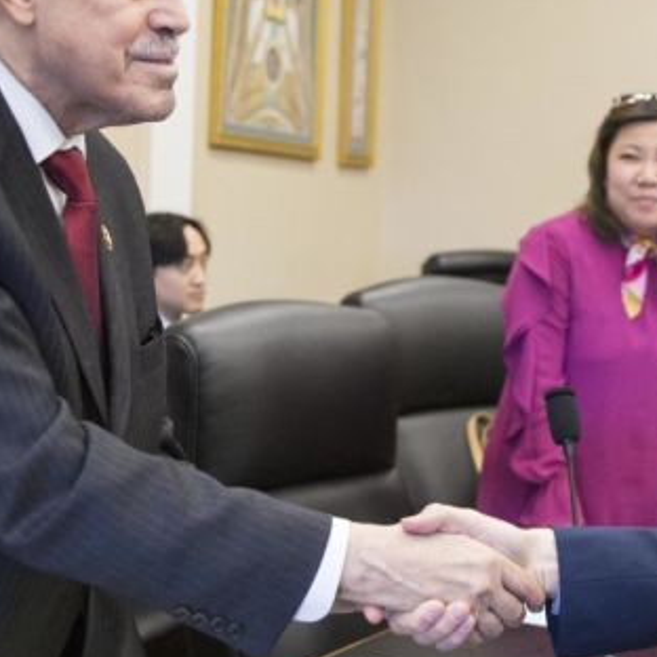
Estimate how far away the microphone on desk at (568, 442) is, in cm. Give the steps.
Opposite edges: (558, 386), (580, 525)
Physical size ≈ 19.7 cm
Size in pixels = √((580 - 558)² + (525 - 386)²) = 141 px
Focal length ≈ 1530 px
Distance from the camera = focal length · physical size / size in pixels = 1530 · 19.7 / 141 = 213.8 cm
